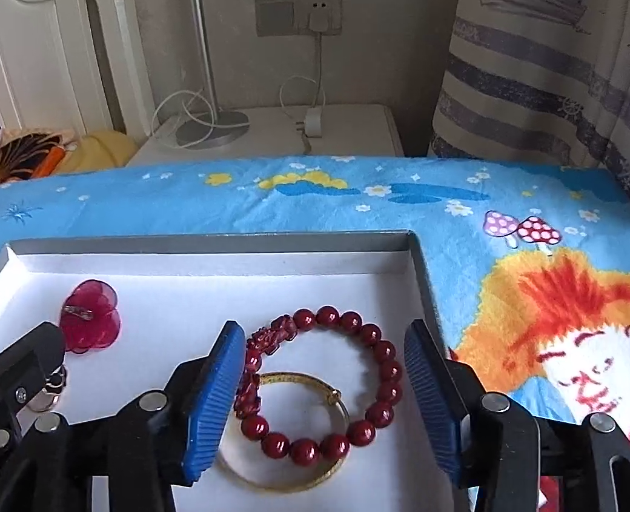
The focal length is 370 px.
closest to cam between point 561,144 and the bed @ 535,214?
the bed @ 535,214
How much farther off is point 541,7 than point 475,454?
roughly 25.9 centimeters
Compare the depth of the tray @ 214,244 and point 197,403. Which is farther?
the tray @ 214,244
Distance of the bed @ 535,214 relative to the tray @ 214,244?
roughly 23.5 centimeters
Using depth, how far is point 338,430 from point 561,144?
roughly 48.3 centimeters
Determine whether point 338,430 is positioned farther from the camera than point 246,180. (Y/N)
N
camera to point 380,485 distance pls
roughly 13.2 centimeters
